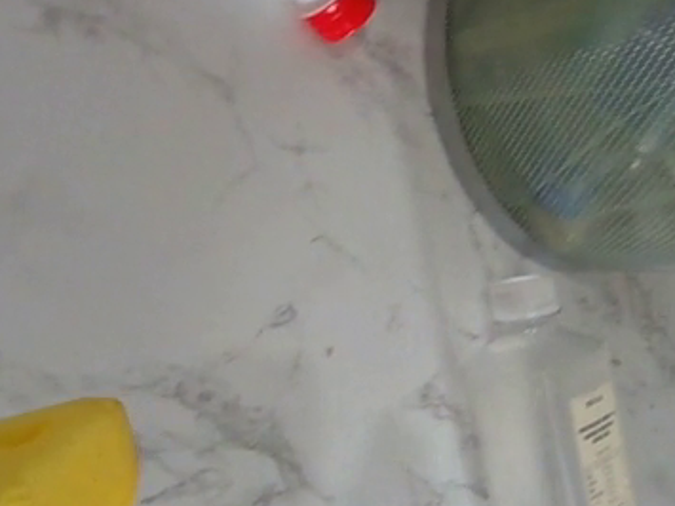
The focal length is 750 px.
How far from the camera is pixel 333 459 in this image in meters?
0.32

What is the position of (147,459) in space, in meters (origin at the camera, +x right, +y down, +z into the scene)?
(-0.066, 0.072, 0.274)

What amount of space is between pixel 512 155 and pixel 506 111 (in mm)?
21

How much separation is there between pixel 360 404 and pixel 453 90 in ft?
0.51

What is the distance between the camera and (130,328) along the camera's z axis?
0.899 feet

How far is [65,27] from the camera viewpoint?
26.9 cm

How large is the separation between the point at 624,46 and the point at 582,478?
185 mm

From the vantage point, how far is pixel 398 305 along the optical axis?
1.128 ft

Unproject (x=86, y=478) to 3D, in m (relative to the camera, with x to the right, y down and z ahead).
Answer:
(-0.028, 0.025, 0.088)

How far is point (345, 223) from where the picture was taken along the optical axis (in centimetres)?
33.1

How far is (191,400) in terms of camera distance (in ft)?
0.93

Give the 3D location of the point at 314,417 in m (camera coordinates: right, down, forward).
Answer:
(-0.009, 0.067, 0.314)

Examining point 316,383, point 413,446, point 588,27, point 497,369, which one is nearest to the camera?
point 588,27

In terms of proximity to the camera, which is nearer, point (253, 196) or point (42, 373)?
point (42, 373)

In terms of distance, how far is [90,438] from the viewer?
0.291ft

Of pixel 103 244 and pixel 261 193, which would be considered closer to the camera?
pixel 103 244

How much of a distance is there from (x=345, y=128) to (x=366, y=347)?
98 mm

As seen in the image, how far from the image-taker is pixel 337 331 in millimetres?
324

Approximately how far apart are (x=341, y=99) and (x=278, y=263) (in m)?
0.08

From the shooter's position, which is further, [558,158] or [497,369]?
[497,369]

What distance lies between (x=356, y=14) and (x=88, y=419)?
0.26 m

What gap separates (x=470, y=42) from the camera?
343mm

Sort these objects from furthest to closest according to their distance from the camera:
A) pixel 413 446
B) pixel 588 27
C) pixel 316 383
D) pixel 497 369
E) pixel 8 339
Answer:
pixel 497 369
pixel 413 446
pixel 316 383
pixel 588 27
pixel 8 339
